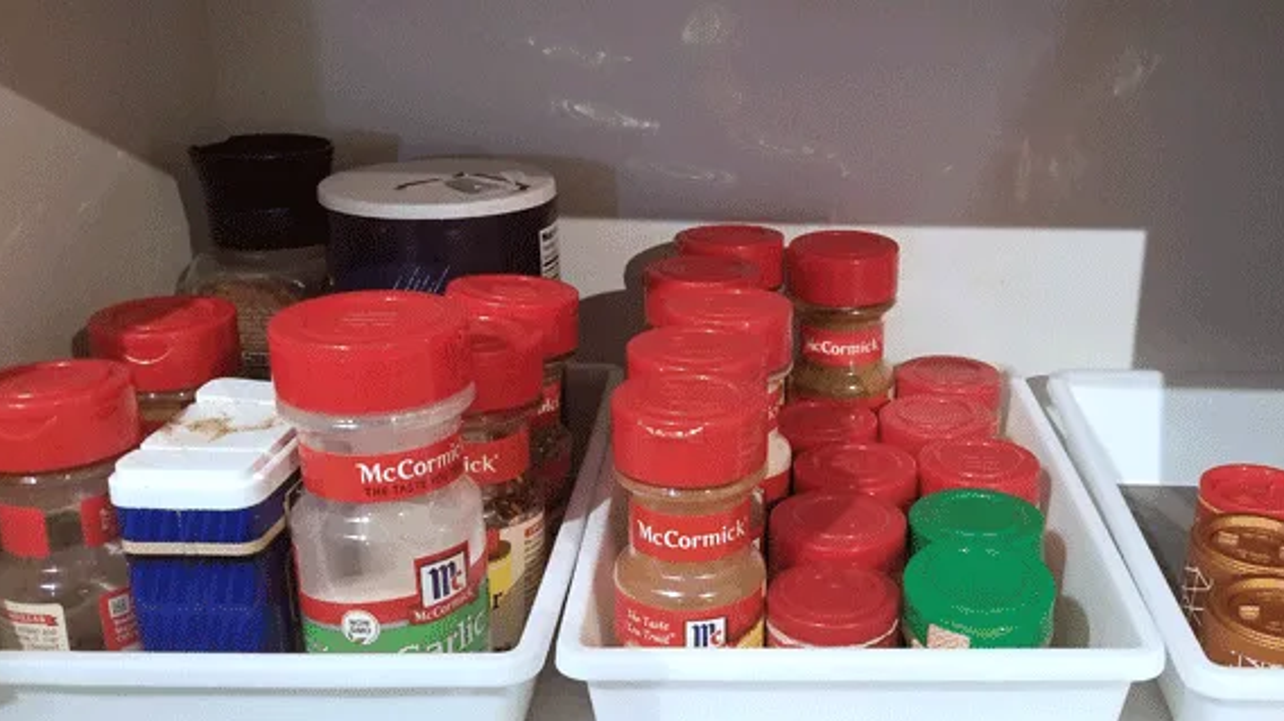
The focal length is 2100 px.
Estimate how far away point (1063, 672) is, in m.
0.633
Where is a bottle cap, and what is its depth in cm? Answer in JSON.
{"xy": [369, 353], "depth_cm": 59.1}
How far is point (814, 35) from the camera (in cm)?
82.8
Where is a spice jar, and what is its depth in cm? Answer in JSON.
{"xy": [383, 473], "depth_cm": 61.4}
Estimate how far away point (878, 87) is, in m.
0.837
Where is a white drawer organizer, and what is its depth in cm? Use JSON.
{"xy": [875, 685], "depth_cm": 63.4}
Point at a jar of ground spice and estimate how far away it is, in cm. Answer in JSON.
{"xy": [842, 315], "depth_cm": 79.0}
